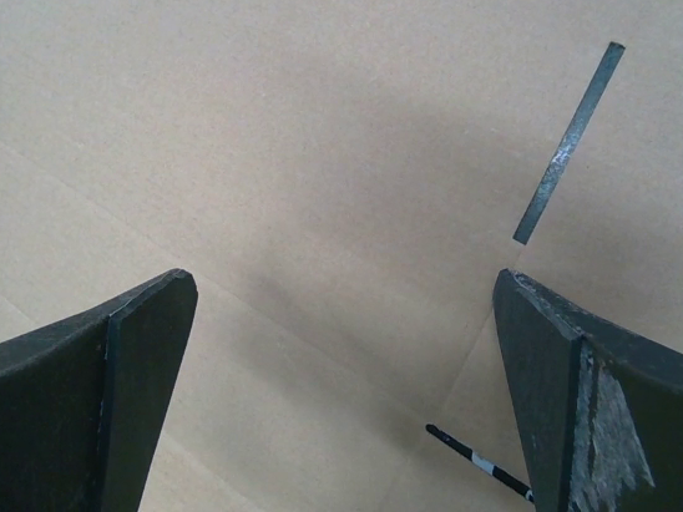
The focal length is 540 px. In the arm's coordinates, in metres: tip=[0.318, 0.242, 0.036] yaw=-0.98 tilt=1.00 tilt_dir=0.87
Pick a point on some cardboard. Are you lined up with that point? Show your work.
Cardboard: at (263, 97)
Where the gripper would land, going straight down: (369, 279)
Error right in the picture: about -0.037 m
Error up in the picture: about 0.061 m
Picture right, in the arm's axes = (cos(yaw), sin(yaw)) = (cos(-0.98), sin(-0.98)) = (0.557, -0.830)
Picture up, in the arm's axes = (-sin(yaw), cos(yaw)) = (0.830, 0.557)
Move = error right * picture right + error up * picture up = -0.037 * (0.557, -0.830) + 0.061 * (0.830, 0.557) = (0.030, 0.065) m
New position = tip + move = (0.318, 0.242) + (0.030, 0.065) = (0.348, 0.307) m
Distance to move = sqrt(0.030^2 + 0.065^2) = 0.072 m
Lined up (within 0.02 m)? 0.072 >= 0.02, so no
